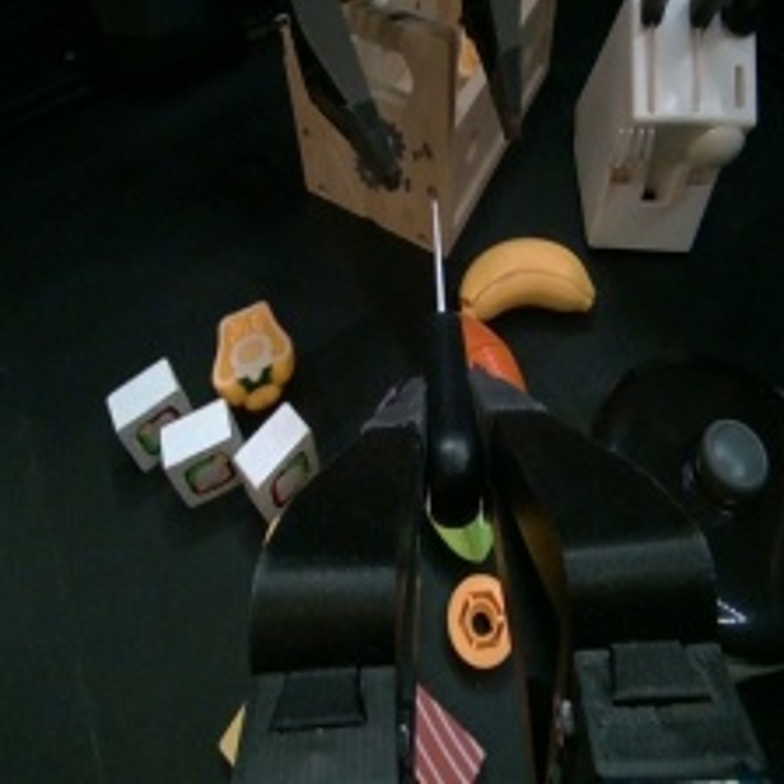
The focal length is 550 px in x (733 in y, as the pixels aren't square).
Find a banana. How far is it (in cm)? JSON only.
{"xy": [523, 271], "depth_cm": 35.7}
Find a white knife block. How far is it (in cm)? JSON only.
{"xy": [659, 113], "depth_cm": 30.6}
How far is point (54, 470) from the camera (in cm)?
33.1
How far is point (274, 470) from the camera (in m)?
0.29
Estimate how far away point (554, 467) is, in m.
0.09
